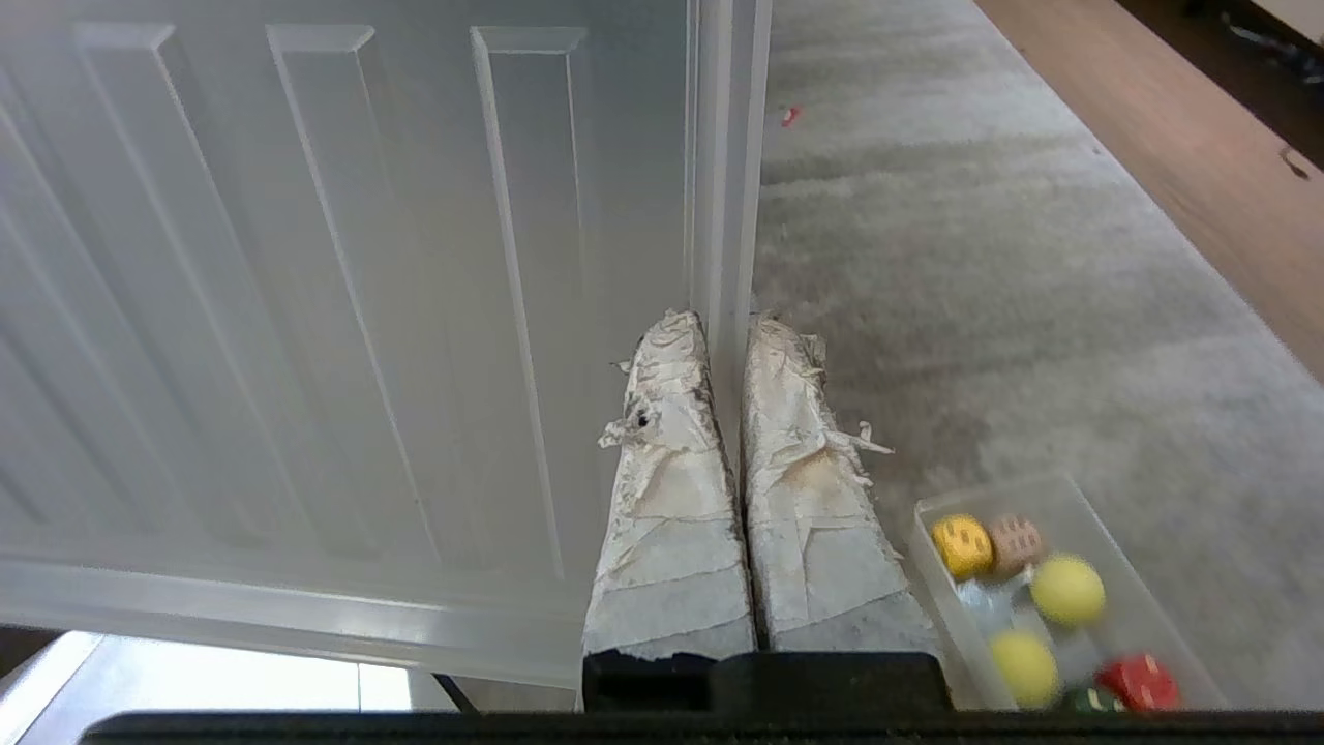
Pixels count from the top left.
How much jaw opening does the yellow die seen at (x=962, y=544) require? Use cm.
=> About 5.3 centimetres
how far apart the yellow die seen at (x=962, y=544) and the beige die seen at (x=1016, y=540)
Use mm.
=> About 56 millimetres
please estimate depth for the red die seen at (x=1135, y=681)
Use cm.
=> About 58.9 centimetres
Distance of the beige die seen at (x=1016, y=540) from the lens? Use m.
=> About 0.669 metres
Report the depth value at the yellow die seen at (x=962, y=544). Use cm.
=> About 66.7 centimetres
